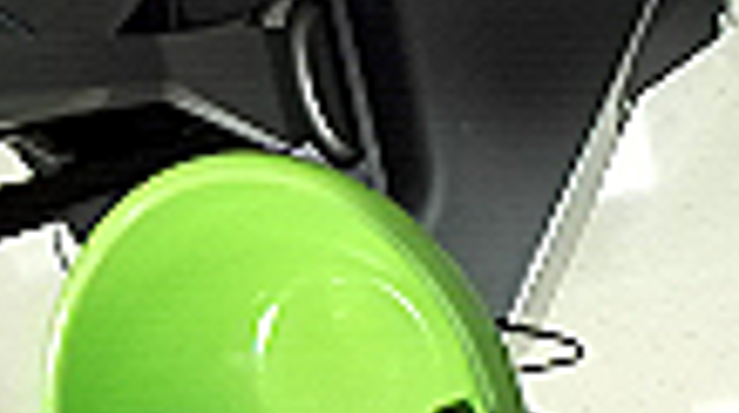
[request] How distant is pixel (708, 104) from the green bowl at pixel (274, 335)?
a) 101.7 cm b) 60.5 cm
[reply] b)
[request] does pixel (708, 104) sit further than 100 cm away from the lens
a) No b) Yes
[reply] a)
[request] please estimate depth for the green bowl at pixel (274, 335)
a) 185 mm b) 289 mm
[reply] a)
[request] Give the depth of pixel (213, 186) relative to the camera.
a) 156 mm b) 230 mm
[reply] a)
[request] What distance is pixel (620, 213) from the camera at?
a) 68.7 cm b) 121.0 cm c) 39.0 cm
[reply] a)
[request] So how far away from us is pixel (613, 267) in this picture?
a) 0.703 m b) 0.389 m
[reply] a)
